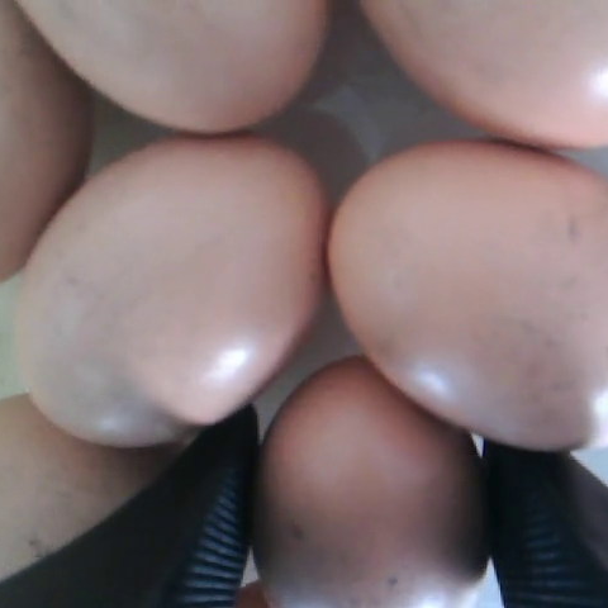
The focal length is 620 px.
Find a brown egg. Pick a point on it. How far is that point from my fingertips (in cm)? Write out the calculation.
Where the fingertips would meet: at (372, 444), depth ≈ 12.0 cm
Brown egg: at (370, 506), depth ≈ 9.2 cm
Forward = object depth - fingertip depth = 9.2 - 12.0 = -2.8 cm
Right of the fingertips ≈ 0.0 cm
Down from the fingertips ≈ 0.2 cm
Straight-line distance = √(forward² + right² + down²) = √((-2.8)² + 0.0² + 0.2²) = 2.8 cm
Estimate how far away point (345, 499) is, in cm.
9.3
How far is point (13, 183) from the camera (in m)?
0.09
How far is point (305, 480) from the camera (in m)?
0.10
